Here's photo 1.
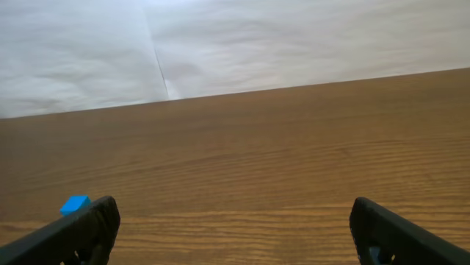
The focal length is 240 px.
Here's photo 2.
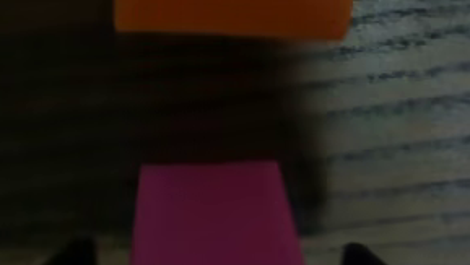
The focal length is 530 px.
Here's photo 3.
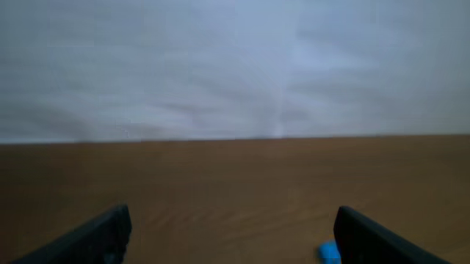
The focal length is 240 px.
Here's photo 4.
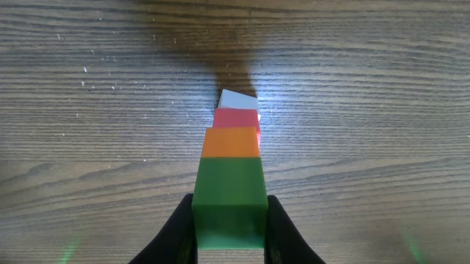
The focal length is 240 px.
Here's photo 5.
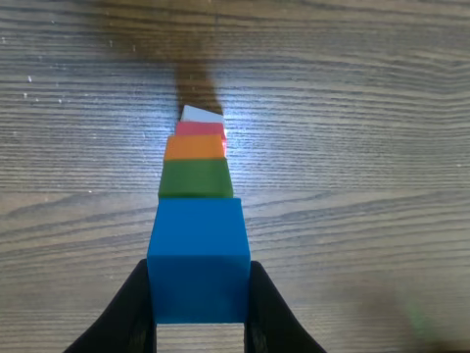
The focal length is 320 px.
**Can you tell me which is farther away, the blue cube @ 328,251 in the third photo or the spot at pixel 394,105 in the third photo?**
the spot at pixel 394,105 in the third photo

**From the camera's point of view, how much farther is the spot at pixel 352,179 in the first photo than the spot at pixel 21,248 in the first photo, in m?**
0.271 m

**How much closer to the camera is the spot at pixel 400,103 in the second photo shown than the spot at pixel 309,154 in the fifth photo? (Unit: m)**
0.127 m

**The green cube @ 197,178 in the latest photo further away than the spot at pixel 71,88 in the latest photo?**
no

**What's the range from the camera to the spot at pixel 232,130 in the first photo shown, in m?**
0.488 m

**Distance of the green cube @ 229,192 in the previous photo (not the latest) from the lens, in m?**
0.084 m

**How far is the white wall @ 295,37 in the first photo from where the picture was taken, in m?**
0.557 m

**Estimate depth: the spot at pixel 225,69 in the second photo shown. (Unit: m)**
0.089 m

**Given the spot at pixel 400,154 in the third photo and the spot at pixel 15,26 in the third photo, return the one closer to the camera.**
the spot at pixel 15,26 in the third photo

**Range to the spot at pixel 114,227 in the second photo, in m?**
0.105 m

